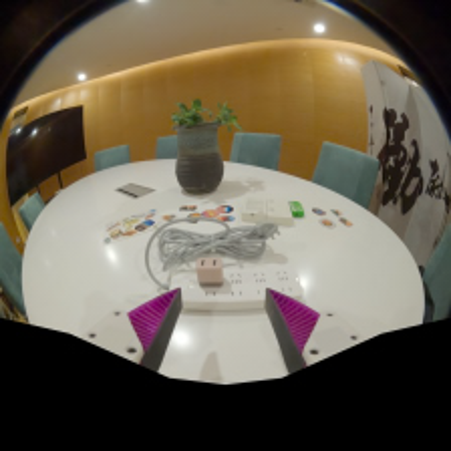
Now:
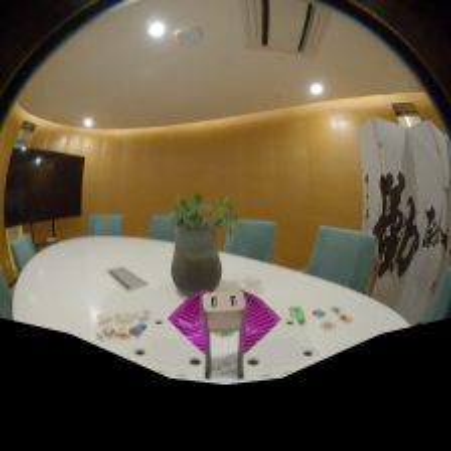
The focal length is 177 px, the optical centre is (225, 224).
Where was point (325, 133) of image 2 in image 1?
[330, 65]
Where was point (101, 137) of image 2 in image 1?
[97, 85]
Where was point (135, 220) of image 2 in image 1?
[140, 149]
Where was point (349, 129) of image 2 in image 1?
[354, 65]
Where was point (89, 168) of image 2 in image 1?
[88, 113]
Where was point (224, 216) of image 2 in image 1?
[224, 117]
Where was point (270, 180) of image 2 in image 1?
[276, 100]
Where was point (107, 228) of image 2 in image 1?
[113, 159]
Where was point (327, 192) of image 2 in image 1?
[333, 116]
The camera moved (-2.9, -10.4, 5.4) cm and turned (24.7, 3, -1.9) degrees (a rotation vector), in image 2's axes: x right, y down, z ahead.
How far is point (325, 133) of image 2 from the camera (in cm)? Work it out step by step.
In image 1: (330, 65)
Lens distortion: too large to triangulate
Depth ≈ 196.4 cm
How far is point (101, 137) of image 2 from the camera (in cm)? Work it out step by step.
In image 1: (97, 85)
Lens distortion: too large to triangulate
Depth ≈ 243.0 cm
